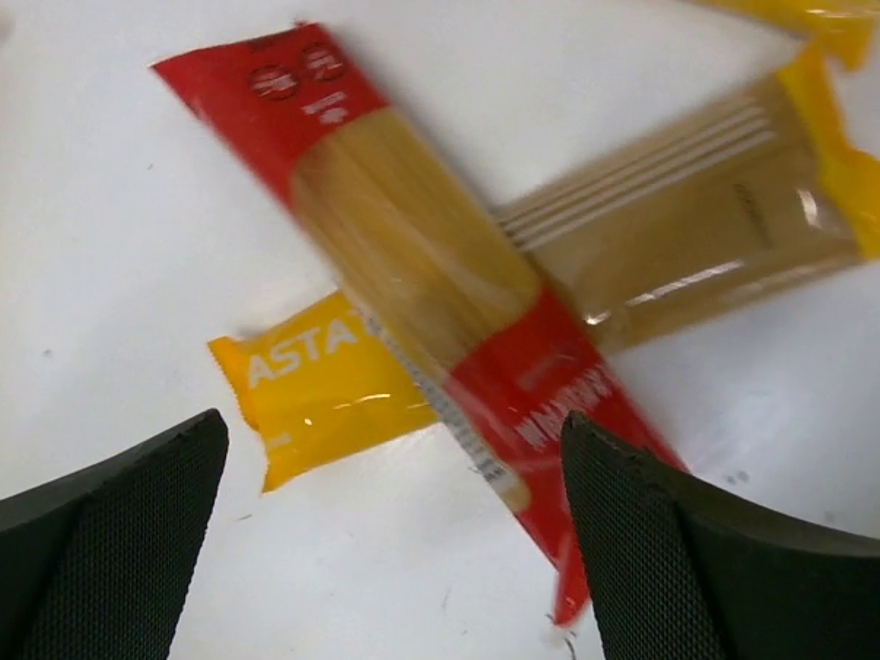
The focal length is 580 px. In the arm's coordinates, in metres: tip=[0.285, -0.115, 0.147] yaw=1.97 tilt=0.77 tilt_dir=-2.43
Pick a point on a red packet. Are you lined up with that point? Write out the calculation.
Red packet: pixel (428, 275)
Where the gripper would land, going straight down: (445, 374)
Gap right in the image ≈ -0.009 m
Gap up in the image ≈ 0.035 m
Image right, in the arm's axes = (cos(yaw), sin(yaw)) = (cos(1.97), sin(1.97)) = (-0.389, 0.921)
Image up, in the arm's axes = (-sin(yaw), cos(yaw)) = (-0.921, -0.389)
Move = gap right * image right + gap up * image up = -0.009 * (-0.389, 0.921) + 0.035 * (-0.921, -0.389) = (-0.029, -0.022) m
Goal = tip + move = (0.285, -0.115) + (-0.029, -0.022) = (0.256, -0.137) m
Length of the move = sqrt((-0.029)^2 + (-0.022)^2) = 0.036 m
Lined up (within 0.02 m)? 0.036 >= 0.02, so no
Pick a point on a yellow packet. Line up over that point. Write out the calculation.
Yellow packet: pixel (683, 219)
Where the gripper would land, going straight down: (445, 374)
Gap right in the image ≈ 0.081 m
Gap up in the image ≈ 0.057 m
Image right, in the arm's axes = (cos(yaw), sin(yaw)) = (cos(1.97), sin(1.97)) = (-0.389, 0.921)
Image up, in the arm's axes = (-sin(yaw), cos(yaw)) = (-0.921, -0.389)
Move = gap right * image right + gap up * image up = 0.081 * (-0.389, 0.921) + 0.057 * (-0.921, -0.389) = (-0.084, 0.052) m
Goal = tip + move = (0.285, -0.115) + (-0.084, 0.052) = (0.201, -0.063) m
Length of the move = sqrt((-0.084)^2 + 0.052^2) = 0.099 m
Lined up already (within 0.02 m)? 0.099 >= 0.02, so no
